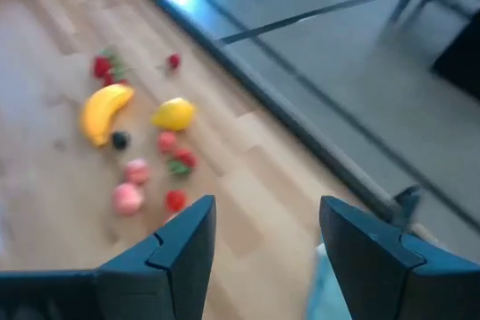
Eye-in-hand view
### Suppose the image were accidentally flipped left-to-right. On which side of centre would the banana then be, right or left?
Right.

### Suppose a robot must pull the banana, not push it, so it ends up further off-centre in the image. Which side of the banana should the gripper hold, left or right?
Left.

